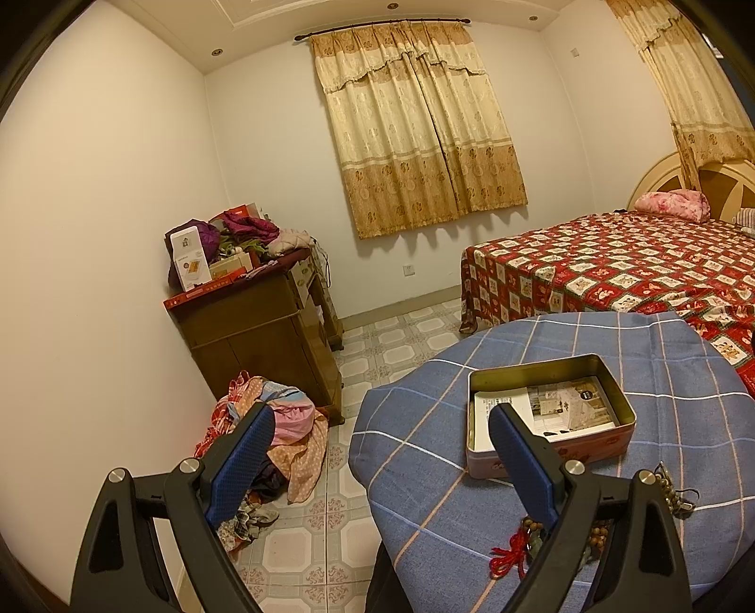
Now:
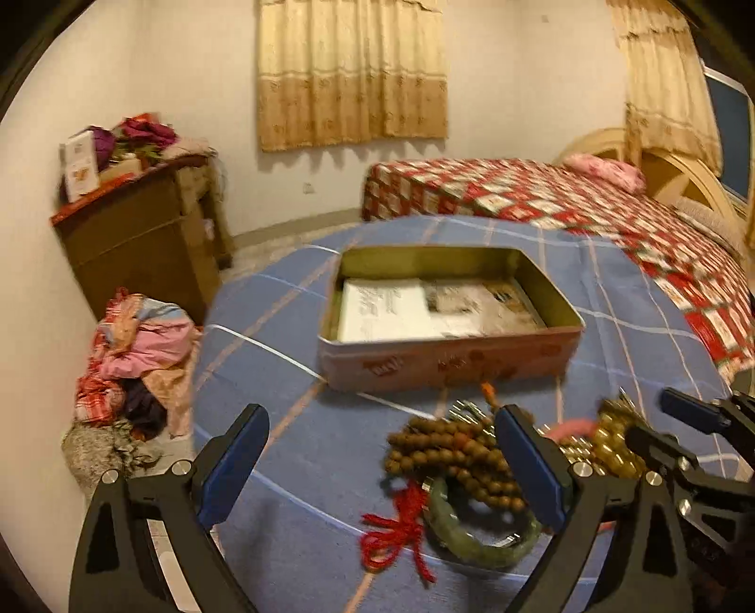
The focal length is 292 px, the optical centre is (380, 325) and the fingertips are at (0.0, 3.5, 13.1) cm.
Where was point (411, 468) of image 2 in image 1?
[521, 523]
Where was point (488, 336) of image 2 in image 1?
[573, 433]
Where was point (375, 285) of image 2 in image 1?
[496, 396]
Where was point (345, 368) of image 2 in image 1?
[481, 465]
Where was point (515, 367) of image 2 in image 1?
[589, 454]
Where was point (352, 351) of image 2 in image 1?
[488, 455]
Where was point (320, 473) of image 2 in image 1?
[465, 529]
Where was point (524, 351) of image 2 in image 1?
[593, 444]
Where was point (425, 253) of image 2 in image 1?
[529, 369]
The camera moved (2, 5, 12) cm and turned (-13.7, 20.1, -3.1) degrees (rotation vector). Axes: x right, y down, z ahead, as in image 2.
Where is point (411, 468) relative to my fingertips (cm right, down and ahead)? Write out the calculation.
Match in image 1: (521, 523)
Lens distortion: too large to triangulate
Estimated depth: about 13.9 cm
Right of the camera: about 1.6 cm
Down from the camera: about 7.5 cm
From the fingertips = (right, down, depth) - fingertips = (1.6, 7.5, 13.9) - (0.0, 3.5, 13.1) = (1.6, 4.0, 0.8) cm
Between the fingers? no
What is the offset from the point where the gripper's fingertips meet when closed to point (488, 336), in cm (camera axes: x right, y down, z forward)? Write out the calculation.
Match in image 1: (573, 433)
Lens distortion: too large to triangulate
Estimated depth: about 17.9 cm
Right of the camera: about 7.0 cm
Down from the camera: about 0.7 cm
From the fingertips = (right, down, depth) - fingertips = (7.0, 0.7, 17.9) - (0.0, 3.5, 13.1) = (7.0, -2.8, 4.8) cm
Between the fingers? no
